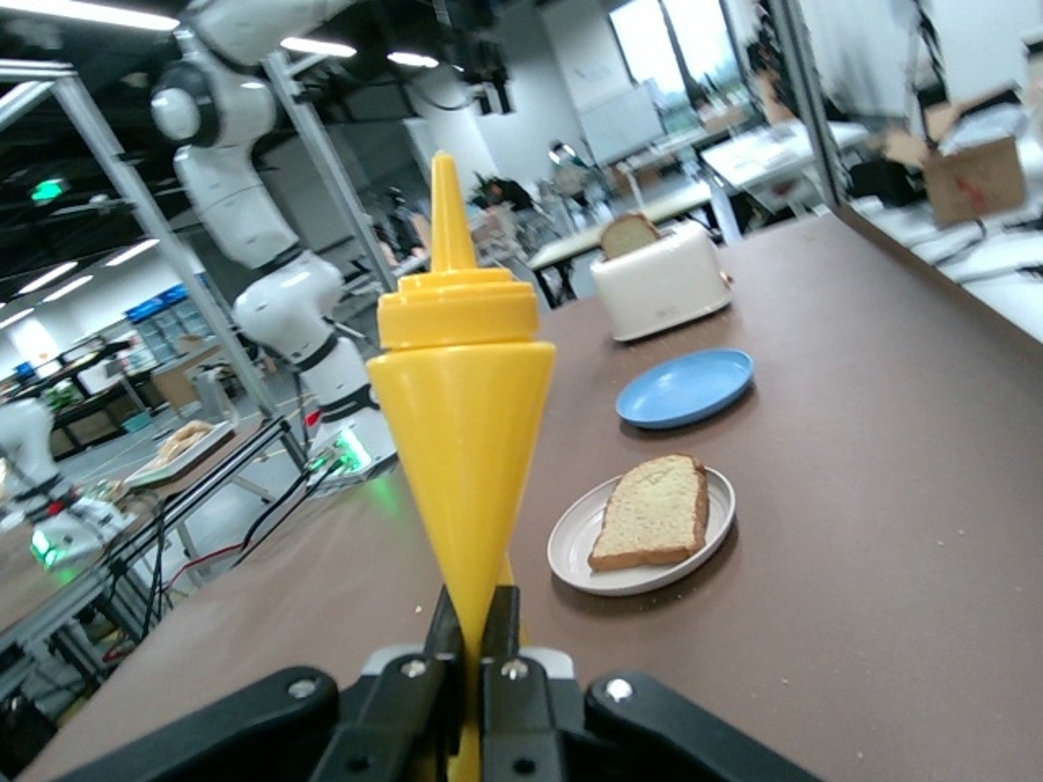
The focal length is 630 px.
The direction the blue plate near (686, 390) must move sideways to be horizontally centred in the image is left.
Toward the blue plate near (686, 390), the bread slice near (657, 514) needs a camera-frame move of 9.9cm right, 12.5cm up and 27.2cm forward.
